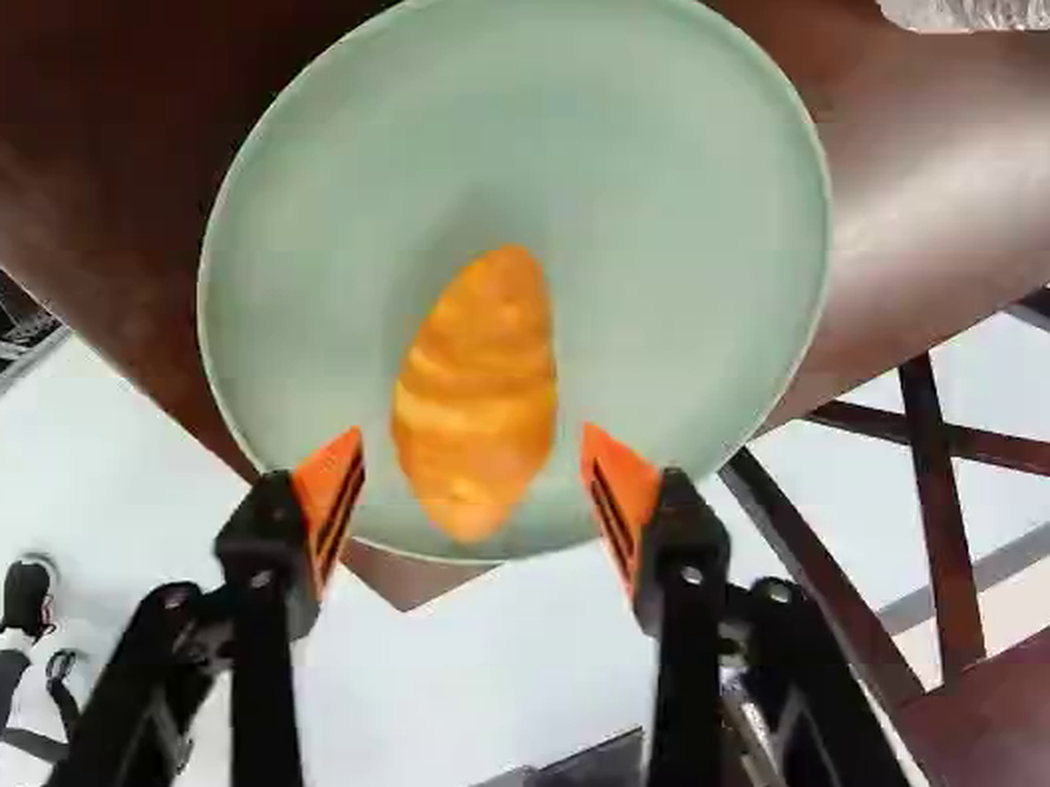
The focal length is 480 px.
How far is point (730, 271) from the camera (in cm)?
20.2
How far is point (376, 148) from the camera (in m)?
0.160
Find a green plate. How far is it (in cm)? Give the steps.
Pixel: (673, 136)
Opposite edges: (227, 421), (800, 101)
Apparent size = sqrt((800 - 227)^2 + (421 - 101)^2) = 656 px
Actual size ≈ 24.5 cm
Distance from the camera = focal length * actual size / apparent size = 480 * 24.5 / 656 = 17.9 cm
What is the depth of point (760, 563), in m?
1.679
